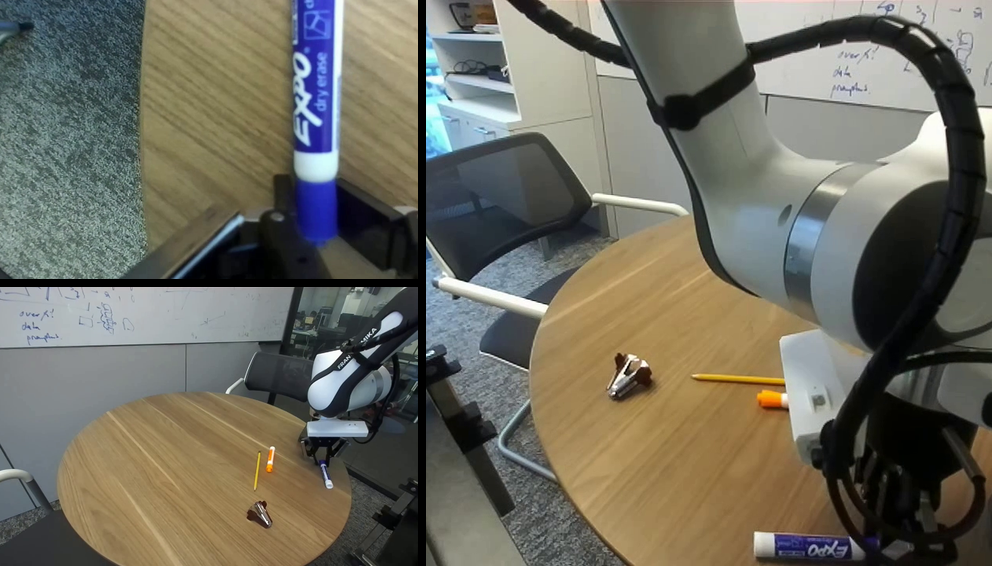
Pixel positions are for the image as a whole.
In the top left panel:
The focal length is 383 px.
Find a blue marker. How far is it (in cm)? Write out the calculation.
Pixel: (318, 98)
Endpoints: (293, 108), (339, 108)
Span in pixels = 339 - 293 = 46 px
True span: about 1.8 cm
Depth = focal length * true span / span in pixels = 383 * 1.8 / 46 = 15.0 cm
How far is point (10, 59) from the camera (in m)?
0.990
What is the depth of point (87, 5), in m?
0.906
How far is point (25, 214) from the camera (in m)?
1.131
